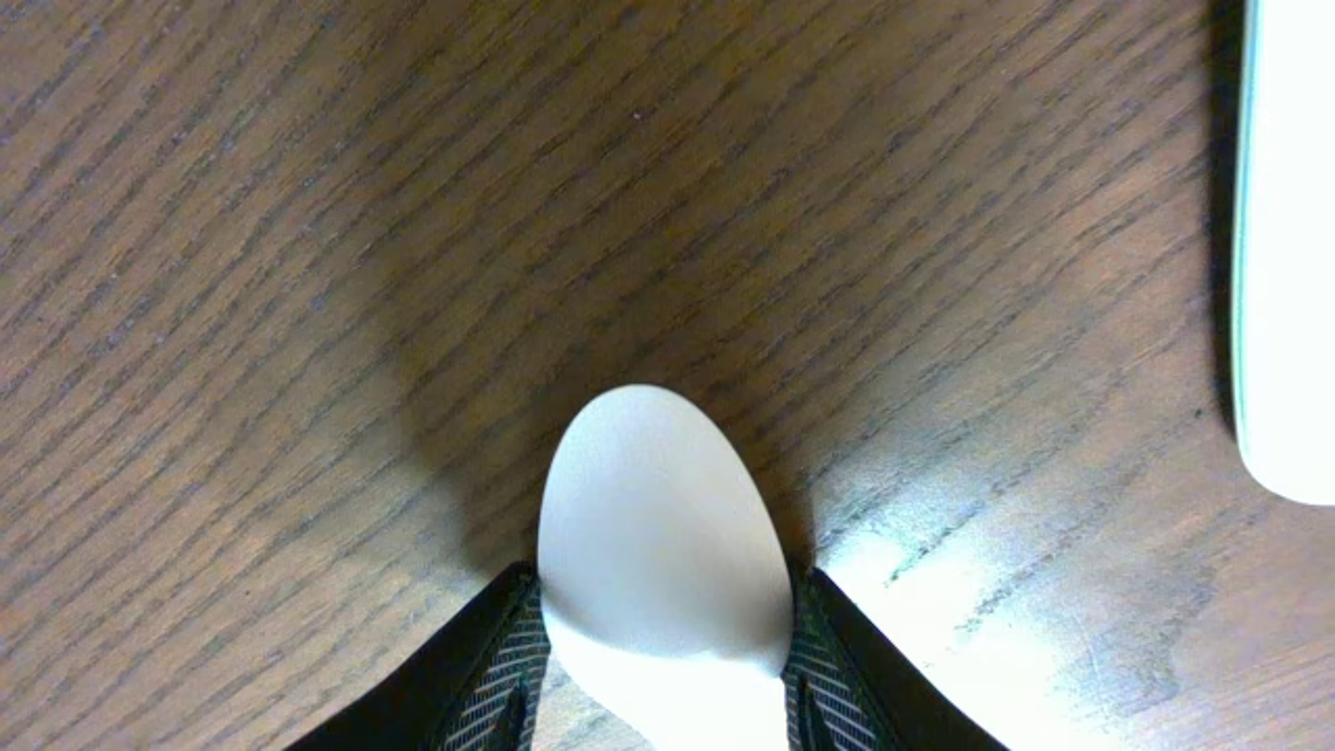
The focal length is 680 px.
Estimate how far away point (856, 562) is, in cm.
9.4
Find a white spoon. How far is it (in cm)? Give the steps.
Position in the image: (660, 555)
Edges: (539, 567), (785, 567)
Size in the image = 785 − 539 = 246 px
True size ≈ 3.4 cm
Distance from the camera = focal length × true size / size in the image = 680 × 3.4 / 246 = 9.4 cm
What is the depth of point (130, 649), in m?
0.106
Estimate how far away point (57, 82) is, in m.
0.079
